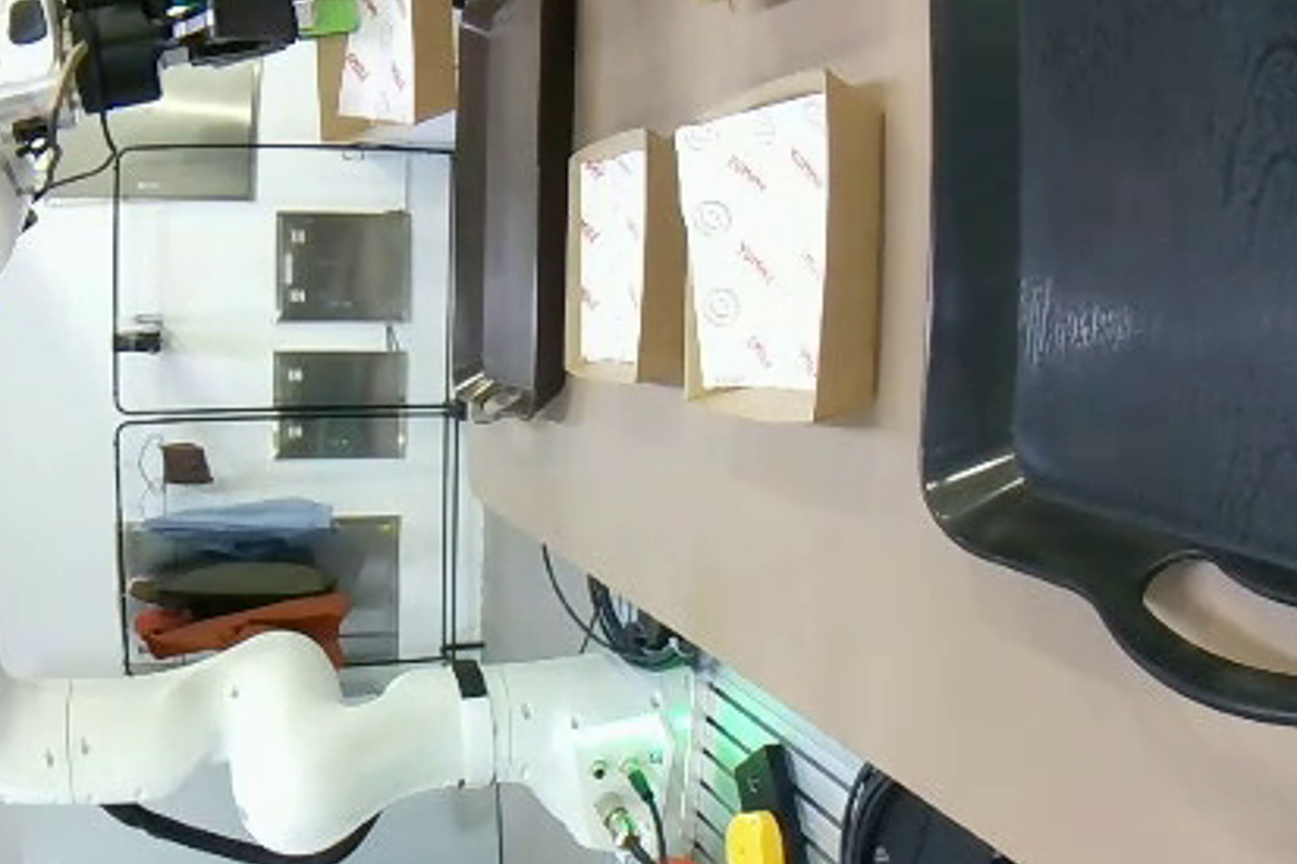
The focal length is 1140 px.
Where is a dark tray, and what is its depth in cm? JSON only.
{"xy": [1223, 328], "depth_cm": 26.1}
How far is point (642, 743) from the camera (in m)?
0.997
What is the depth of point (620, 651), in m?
1.048
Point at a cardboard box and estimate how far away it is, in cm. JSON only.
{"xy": [635, 334], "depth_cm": 61.8}
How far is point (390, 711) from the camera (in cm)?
97.9
